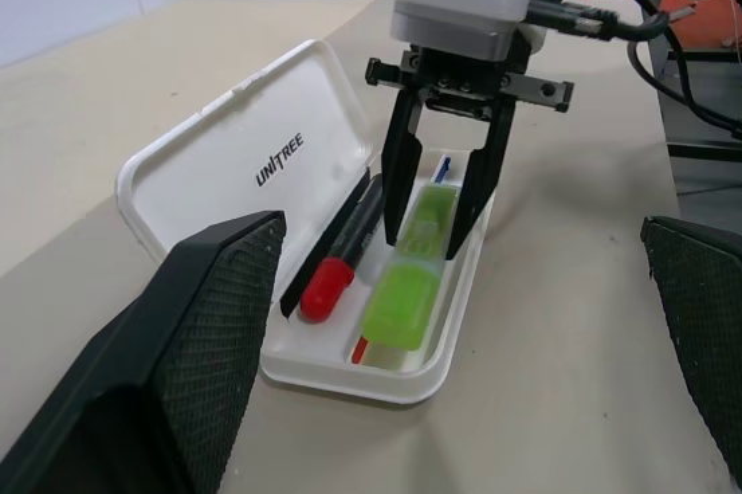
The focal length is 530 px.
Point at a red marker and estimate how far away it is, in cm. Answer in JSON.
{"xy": [336, 274], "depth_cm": 23.1}
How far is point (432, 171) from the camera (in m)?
0.33
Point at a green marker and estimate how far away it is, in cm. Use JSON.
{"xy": [397, 312], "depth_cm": 21.6}
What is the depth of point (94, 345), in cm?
6.1
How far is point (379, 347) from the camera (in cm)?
21.6
